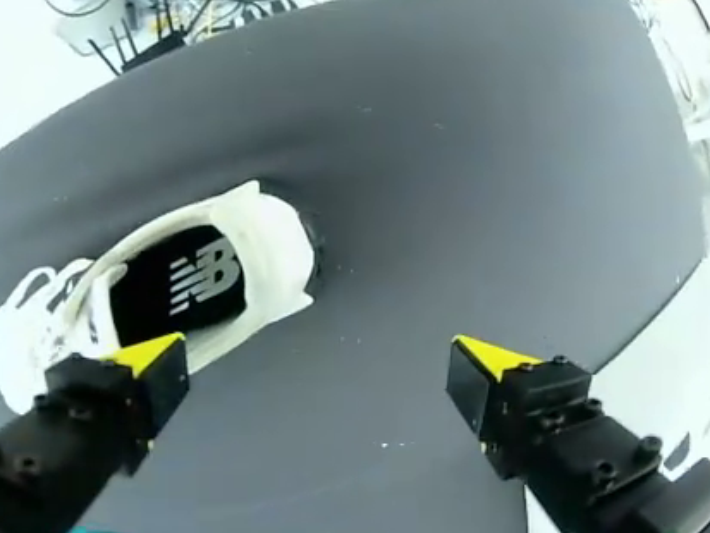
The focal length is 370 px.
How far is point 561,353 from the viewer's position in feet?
0.962

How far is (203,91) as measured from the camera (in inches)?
8.85

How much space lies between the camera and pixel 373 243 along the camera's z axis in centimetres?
25.5

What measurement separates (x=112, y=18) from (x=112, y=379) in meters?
0.997

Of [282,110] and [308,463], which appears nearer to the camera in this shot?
[282,110]

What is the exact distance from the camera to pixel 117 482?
0.244 m

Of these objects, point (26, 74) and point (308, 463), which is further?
point (26, 74)

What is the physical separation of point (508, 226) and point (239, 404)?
0.817 ft

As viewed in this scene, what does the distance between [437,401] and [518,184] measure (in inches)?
7.29

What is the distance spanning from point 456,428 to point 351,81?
0.293 metres

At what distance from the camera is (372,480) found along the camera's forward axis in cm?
27.7

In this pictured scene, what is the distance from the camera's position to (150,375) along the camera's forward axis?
0.251 ft

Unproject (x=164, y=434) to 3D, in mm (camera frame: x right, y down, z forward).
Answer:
(-150, 145, 247)

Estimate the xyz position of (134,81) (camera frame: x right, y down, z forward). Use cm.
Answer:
(-16.9, -13.9, 21.5)

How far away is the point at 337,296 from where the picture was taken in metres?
0.255

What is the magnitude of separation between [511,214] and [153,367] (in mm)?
269

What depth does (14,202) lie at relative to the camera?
0.673 ft

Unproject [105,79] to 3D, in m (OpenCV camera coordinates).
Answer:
(-0.759, -0.552, 0.804)

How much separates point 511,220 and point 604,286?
0.451 feet

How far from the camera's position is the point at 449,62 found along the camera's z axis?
25.1 cm
